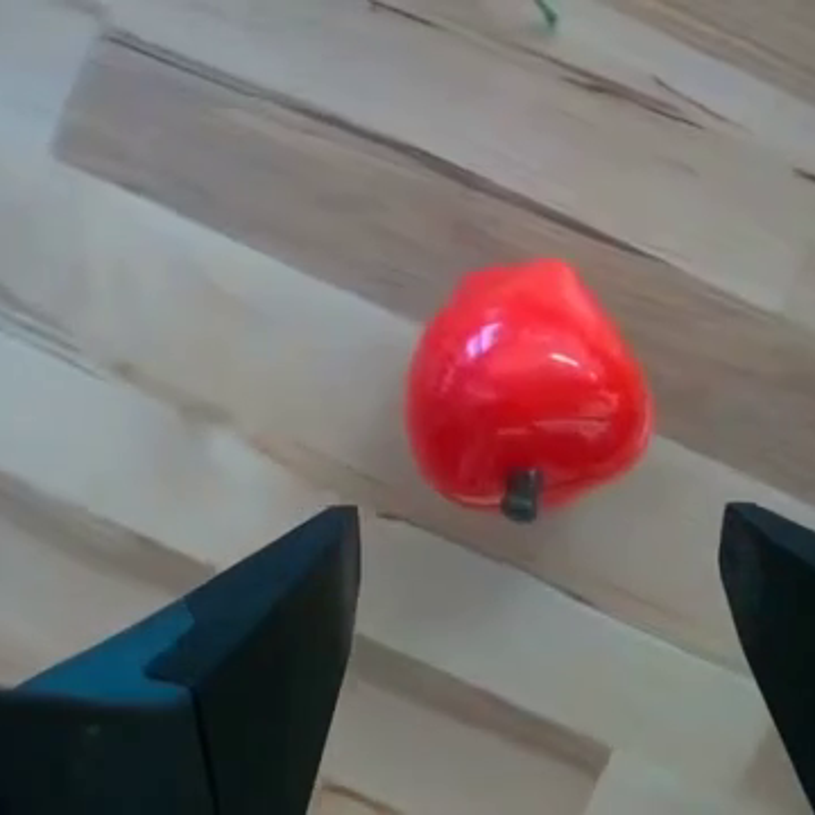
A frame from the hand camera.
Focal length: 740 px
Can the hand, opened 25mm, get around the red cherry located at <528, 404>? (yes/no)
No.
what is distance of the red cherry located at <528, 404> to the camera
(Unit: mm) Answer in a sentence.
The red cherry located at <528, 404> has a depth from the camera of 151mm.
